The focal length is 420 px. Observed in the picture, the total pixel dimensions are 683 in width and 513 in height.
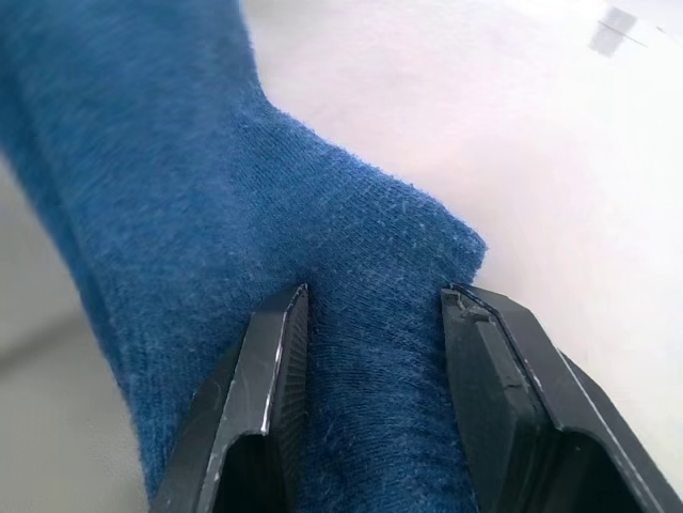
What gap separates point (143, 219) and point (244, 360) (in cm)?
4.1

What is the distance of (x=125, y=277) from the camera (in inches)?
3.29

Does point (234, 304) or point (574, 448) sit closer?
point (574, 448)

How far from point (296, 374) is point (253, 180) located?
5.2cm

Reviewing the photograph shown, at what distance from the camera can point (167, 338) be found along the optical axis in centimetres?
8.1

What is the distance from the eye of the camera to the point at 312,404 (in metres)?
0.088

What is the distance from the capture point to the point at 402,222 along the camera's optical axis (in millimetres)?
98

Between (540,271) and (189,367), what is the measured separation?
0.093 meters

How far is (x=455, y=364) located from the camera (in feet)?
0.270

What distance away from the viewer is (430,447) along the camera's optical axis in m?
0.083

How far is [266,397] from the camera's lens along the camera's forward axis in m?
0.063

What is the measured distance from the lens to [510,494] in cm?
6.2

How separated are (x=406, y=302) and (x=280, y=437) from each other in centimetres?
4.3

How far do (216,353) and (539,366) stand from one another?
0.058 m

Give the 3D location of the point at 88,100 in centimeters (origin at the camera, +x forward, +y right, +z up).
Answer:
(9.0, -5.3, 3.3)

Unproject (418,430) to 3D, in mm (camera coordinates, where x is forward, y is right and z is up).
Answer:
(84, 17, -35)

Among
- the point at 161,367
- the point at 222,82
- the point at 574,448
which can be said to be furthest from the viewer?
the point at 222,82

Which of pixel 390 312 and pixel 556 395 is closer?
pixel 556 395

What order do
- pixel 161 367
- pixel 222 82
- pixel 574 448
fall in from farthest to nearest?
pixel 222 82
pixel 161 367
pixel 574 448

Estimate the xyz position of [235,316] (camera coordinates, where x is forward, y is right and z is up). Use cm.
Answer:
(8.8, -2.1, -1.3)

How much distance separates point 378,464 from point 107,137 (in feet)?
0.291

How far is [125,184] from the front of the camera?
0.090 meters
